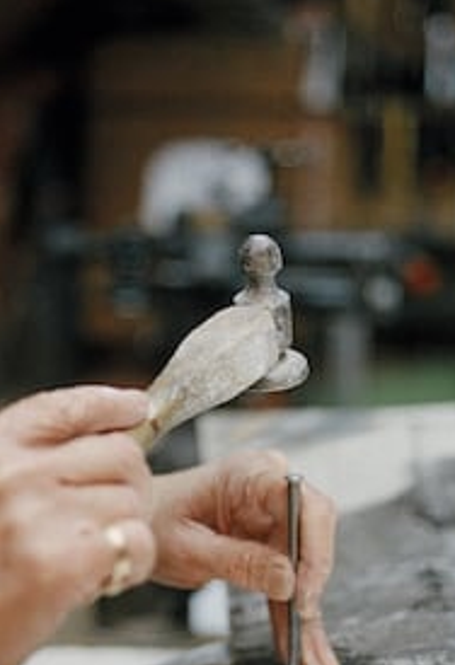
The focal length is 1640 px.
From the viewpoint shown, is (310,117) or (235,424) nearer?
(235,424)

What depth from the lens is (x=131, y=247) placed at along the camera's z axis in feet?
9.31

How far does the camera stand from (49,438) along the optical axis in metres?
0.99

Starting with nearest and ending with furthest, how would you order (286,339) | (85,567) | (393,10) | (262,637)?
(85,567), (286,339), (262,637), (393,10)

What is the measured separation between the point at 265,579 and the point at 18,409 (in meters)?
0.31

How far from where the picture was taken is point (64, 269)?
16.8ft

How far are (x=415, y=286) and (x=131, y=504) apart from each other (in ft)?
9.56

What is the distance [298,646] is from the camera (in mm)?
1184

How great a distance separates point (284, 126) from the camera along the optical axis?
17.6ft

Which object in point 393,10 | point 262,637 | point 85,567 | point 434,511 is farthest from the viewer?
point 393,10

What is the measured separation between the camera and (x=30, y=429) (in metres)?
0.98

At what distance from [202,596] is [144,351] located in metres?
2.82

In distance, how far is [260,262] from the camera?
44.1 inches

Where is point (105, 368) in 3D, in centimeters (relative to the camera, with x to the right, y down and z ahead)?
(-40, 12, 530)

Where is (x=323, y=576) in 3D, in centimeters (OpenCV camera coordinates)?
(7, 18, 120)

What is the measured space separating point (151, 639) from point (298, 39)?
3.57 meters

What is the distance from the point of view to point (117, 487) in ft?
3.22

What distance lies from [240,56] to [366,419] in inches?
145

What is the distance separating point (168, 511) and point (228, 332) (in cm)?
28

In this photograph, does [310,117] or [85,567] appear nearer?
[85,567]

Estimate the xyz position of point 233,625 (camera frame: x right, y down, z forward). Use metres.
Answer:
(0.01, 0.24, 1.36)

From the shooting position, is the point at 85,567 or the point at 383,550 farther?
the point at 383,550

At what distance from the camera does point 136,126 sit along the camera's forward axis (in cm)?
540
